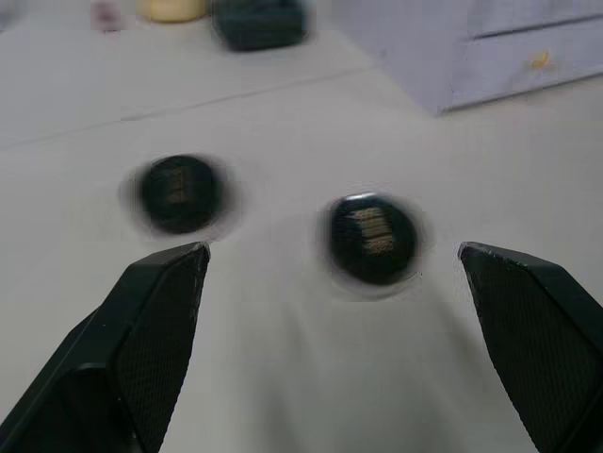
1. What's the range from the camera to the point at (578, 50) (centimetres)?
29.6 centimetres.
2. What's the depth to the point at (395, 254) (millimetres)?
173 millimetres.
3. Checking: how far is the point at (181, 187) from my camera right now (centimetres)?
20.1 centimetres.
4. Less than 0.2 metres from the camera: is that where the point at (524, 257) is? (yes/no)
Yes.
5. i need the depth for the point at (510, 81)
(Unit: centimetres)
29.3 centimetres.
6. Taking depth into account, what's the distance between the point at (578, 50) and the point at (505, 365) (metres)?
0.329 metres.
